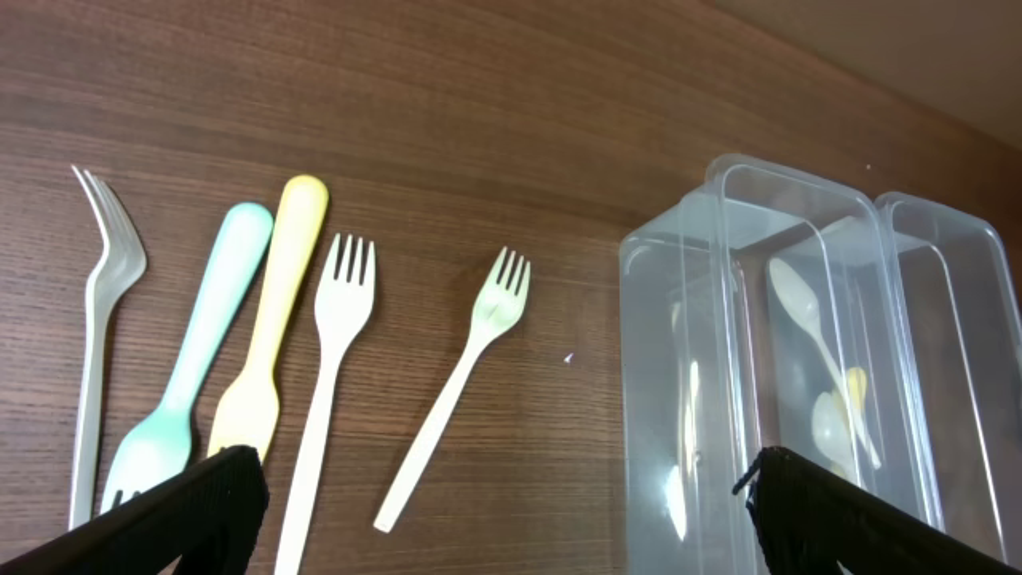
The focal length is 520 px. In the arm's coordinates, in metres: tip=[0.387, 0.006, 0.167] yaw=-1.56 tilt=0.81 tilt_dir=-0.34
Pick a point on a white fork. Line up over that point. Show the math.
White fork: at (499, 309)
Going straight down, the gripper lands at: (383, 452)
Offset right in the image ~ 0.055 m
Offset up in the image ~ 0.077 m
Image right, in the arm's axes = (cos(yaw), sin(yaw)) = (cos(-1.56), sin(-1.56)) = (0.011, -1.000)
Image up, in the arm's axes = (-sin(yaw), cos(yaw)) = (1.000, 0.011)
Move = offset right * image right + offset up * image up = 0.055 * (0.011, -1.000) + 0.077 * (1.000, 0.011) = (0.078, -0.054) m
Goal = tip + move = (0.387, 0.006) + (0.078, -0.054) = (0.465, -0.048) m
Length of the move = sqrt(0.078**2 + (-0.054)**2) = 0.095 m
Lined up before the move (within 0.02 m)? 0.095 >= 0.02, so no
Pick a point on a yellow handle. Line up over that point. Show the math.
Yellow handle: at (304, 200)
Going straight down, the gripper lands at: (383, 452)
Offset right in the image ~ -0.052 m
Offset up in the image ~ 0.123 m
Image right, in the arm's axes = (cos(yaw), sin(yaw)) = (cos(-1.56), sin(-1.56)) = (0.011, -1.000)
Image up, in the arm's axes = (-sin(yaw), cos(yaw)) = (1.000, 0.011)
Move = offset right * image right + offset up * image up = -0.052 * (0.011, -1.000) + 0.123 * (1.000, 0.011) = (0.122, 0.053) m
Goal = tip + move = (0.387, 0.006) + (0.122, 0.053) = (0.509, 0.059) m
Length of the move = sqrt(0.122**2 + 0.053**2) = 0.133 m
Lined up before the move (within 0.02 m)? 0.133 >= 0.02, so no
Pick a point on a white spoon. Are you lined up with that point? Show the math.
White spoon: at (796, 296)
Going straight down, the gripper lands at: (383, 452)
Offset right in the image ~ 0.280 m
Offset up in the image ~ 0.109 m
Image right, in the arm's axes = (cos(yaw), sin(yaw)) = (cos(-1.56), sin(-1.56)) = (0.011, -1.000)
Image up, in the arm's axes = (-sin(yaw), cos(yaw)) = (1.000, 0.011)
Move = offset right * image right + offset up * image up = 0.280 * (0.011, -1.000) + 0.109 * (1.000, 0.011) = (0.112, -0.279) m
Goal = tip + move = (0.387, 0.006) + (0.112, -0.279) = (0.499, -0.273) m
Length of the move = sqrt(0.112**2 + (-0.279)**2) = 0.301 m
Lined up (within 0.02 m)? 0.301 >= 0.02, so no
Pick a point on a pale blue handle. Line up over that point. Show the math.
Pale blue handle: at (243, 238)
Going straight down, the gripper lands at: (383, 452)
Offset right in the image ~ -0.076 m
Offset up in the image ~ 0.099 m
Image right, in the arm's axes = (cos(yaw), sin(yaw)) = (cos(-1.56), sin(-1.56)) = (0.011, -1.000)
Image up, in the arm's axes = (-sin(yaw), cos(yaw)) = (1.000, 0.011)
Move = offset right * image right + offset up * image up = -0.076 * (0.011, -1.000) + 0.099 * (1.000, 0.011) = (0.098, 0.077) m
Goal = tip + move = (0.387, 0.006) + (0.098, 0.077) = (0.485, 0.083) m
Length of the move = sqrt(0.098**2 + 0.077**2) = 0.125 m
Lined up before the move (within 0.02 m)? 0.125 >= 0.02, so no
